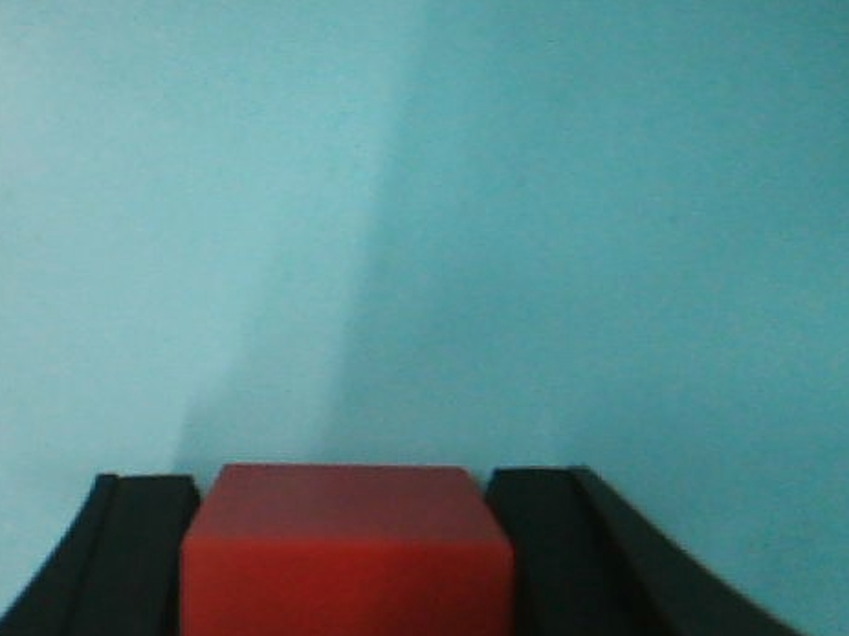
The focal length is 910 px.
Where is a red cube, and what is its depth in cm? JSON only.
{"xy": [347, 613], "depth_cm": 9.0}
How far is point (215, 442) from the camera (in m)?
0.14
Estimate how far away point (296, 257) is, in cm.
14.1
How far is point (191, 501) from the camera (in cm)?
11.0
